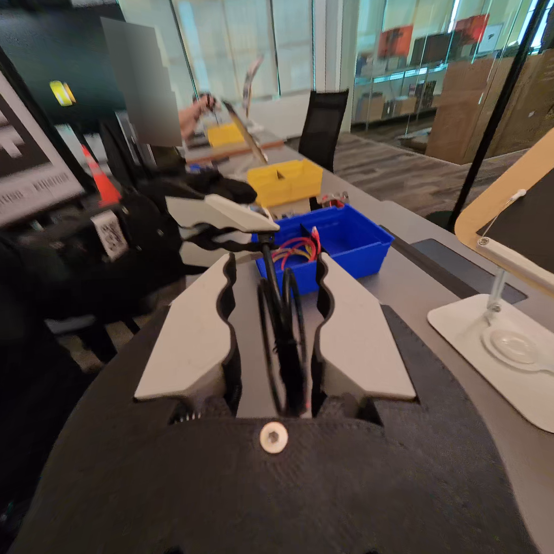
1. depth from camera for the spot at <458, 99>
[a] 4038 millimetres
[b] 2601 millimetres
[b]
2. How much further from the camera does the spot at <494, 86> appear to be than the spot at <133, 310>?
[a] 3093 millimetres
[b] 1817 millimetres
[b]
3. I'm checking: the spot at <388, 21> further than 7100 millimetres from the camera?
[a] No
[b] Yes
[a]
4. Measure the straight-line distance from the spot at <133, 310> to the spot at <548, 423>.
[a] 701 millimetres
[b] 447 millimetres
[a]
